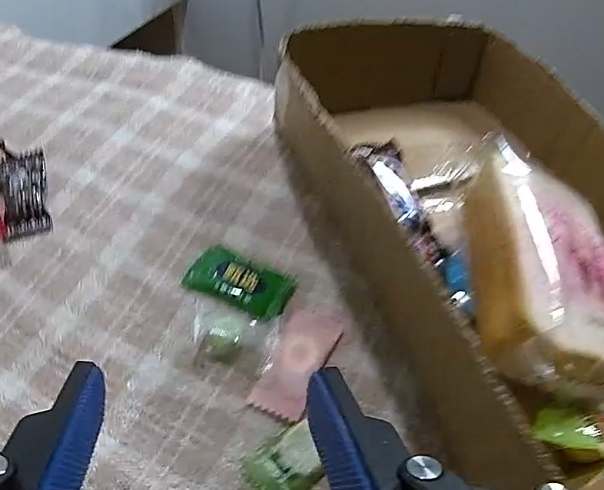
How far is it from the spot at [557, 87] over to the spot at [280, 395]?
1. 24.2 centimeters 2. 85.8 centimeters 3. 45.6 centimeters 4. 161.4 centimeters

1

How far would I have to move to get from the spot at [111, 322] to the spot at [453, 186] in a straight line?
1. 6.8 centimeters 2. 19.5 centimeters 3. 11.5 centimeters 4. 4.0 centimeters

2

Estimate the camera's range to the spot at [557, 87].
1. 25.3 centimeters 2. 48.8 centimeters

1

